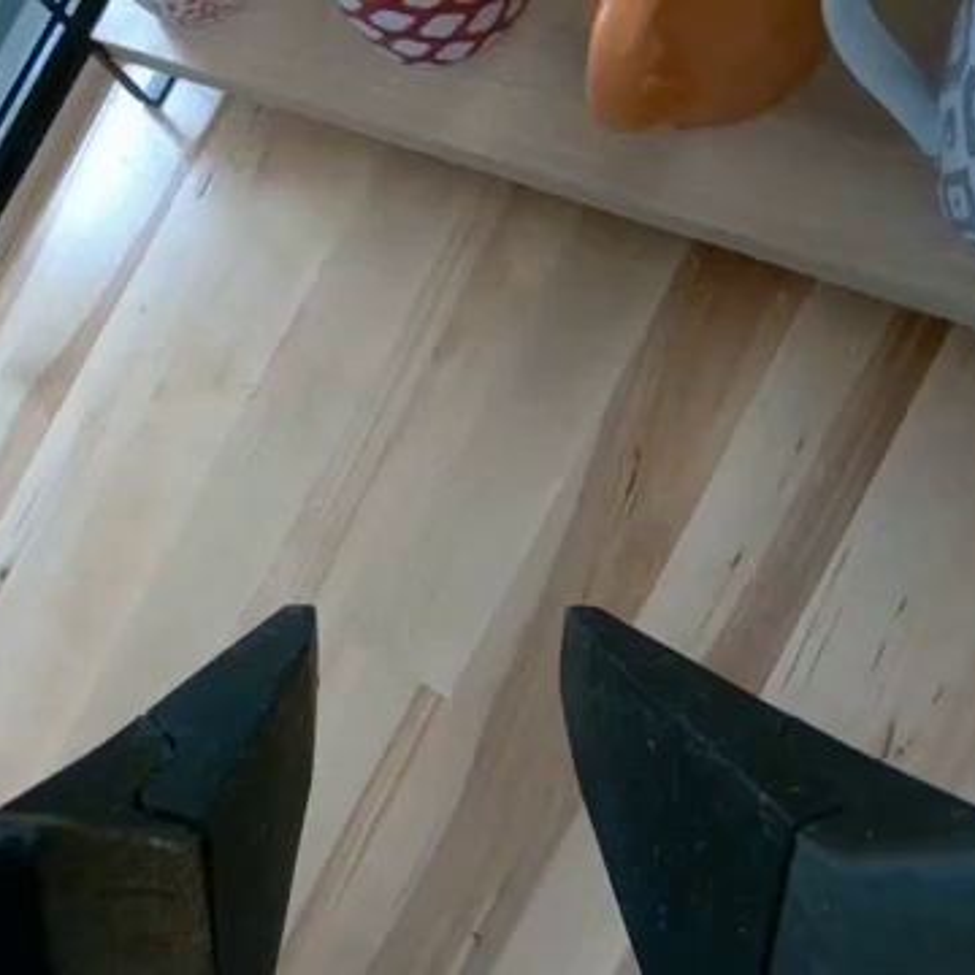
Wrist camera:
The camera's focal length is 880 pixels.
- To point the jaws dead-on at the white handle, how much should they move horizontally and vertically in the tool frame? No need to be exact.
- right: 108 mm and up: 85 mm
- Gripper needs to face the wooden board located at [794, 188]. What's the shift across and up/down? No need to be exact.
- right: 118 mm and up: 53 mm
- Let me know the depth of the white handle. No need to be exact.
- approx. 207 mm
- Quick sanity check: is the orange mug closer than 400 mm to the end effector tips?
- yes
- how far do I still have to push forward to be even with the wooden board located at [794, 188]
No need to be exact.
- approx. 185 mm
